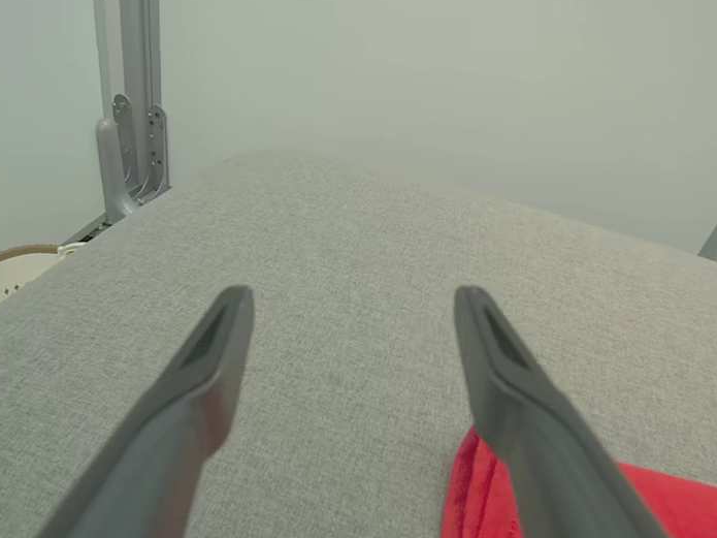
Please tell me the depth of the spot at (683, 315) as seen from the camera. Give it in m.
0.382 metres
Please tell me the depth of the spot at (34, 469) as seen from the camera. Give it in m.
0.214 metres
Please tell me the depth of the spot at (63, 417) as seen from the camera. Give it in m.
0.234 metres
Please tell me the depth of the spot at (438, 321) as seen from the camera. Give it in m.
0.325 metres
Please tell me the depth of the spot at (597, 234) as seen from the camera. Give it in m.
0.496 metres
Please tell me the depth of the spot at (161, 51) as seen from the camera. Give it in m.
0.860 metres
the camera and the spot at (669, 514) less than 0.56 metres apart? Return a boolean.
True
